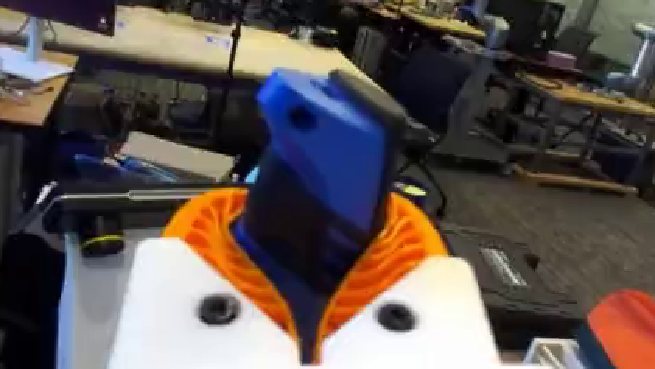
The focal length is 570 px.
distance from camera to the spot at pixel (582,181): 4.00 metres
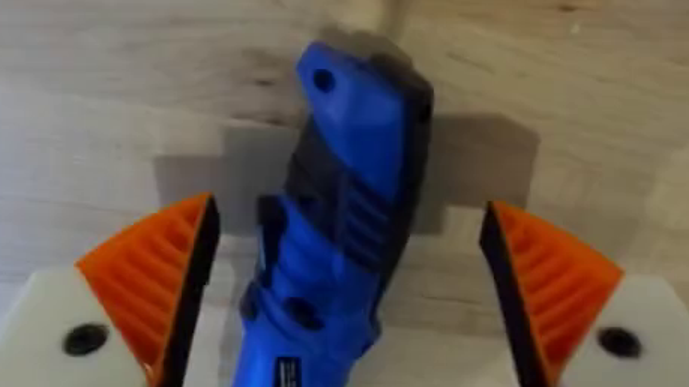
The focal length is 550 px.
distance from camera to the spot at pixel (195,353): 0.27 metres
